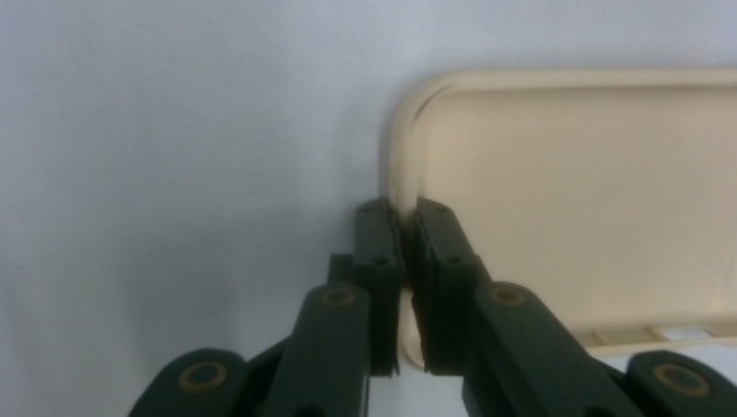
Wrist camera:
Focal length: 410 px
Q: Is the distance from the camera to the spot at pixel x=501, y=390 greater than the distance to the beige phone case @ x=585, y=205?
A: no
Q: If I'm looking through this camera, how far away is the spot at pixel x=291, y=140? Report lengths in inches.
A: about 3.9 inches
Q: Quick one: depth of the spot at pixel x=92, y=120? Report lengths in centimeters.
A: about 9.0 centimeters
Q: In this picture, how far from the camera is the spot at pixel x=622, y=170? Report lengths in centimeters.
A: about 11.5 centimeters
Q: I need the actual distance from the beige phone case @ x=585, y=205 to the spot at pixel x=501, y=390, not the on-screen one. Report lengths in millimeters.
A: about 77 millimeters
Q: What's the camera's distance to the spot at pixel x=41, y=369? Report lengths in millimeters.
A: about 108 millimeters
